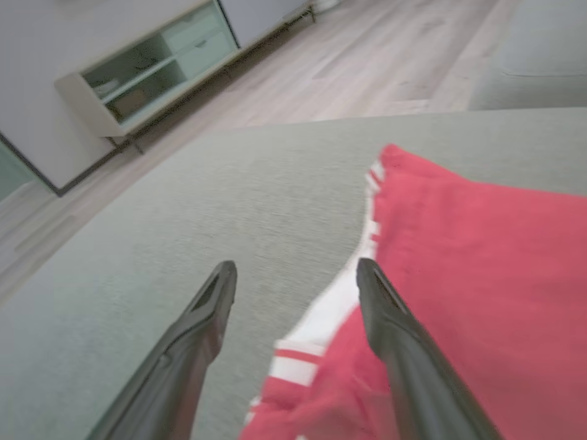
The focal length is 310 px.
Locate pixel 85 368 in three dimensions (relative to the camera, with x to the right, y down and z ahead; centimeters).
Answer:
(-15.2, 10.8, 21.0)

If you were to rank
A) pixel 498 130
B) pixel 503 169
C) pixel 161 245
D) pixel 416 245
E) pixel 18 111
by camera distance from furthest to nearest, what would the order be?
1. pixel 18 111
2. pixel 161 245
3. pixel 498 130
4. pixel 503 169
5. pixel 416 245

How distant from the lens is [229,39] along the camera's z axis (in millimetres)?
2108

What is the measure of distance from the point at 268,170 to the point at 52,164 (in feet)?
6.896

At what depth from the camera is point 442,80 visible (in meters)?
1.135

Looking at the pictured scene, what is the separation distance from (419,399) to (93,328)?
26.5cm

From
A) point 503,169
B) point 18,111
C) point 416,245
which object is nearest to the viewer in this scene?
point 416,245

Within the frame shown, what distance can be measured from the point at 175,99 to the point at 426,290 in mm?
2111

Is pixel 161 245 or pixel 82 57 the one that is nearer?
pixel 161 245

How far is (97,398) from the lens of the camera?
18.5 cm

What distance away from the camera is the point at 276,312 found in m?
0.177

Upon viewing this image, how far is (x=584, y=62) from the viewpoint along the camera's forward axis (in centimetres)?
32.9

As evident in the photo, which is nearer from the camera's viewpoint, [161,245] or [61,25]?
[161,245]

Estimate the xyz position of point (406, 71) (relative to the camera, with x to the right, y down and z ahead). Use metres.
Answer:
(0.470, -0.614, 1.309)

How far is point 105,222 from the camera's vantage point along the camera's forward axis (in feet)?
1.290

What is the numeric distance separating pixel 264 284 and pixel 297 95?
1.535 meters

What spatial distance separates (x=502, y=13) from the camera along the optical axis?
139.6cm

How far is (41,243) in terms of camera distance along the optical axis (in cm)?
149.6

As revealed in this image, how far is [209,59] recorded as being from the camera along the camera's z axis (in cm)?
203.1

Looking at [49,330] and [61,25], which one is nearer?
[49,330]

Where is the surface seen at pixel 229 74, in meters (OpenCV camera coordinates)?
(-0.500, -1.123, 2.448)

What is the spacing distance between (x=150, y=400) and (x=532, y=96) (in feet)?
1.535

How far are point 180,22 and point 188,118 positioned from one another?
0.531 meters
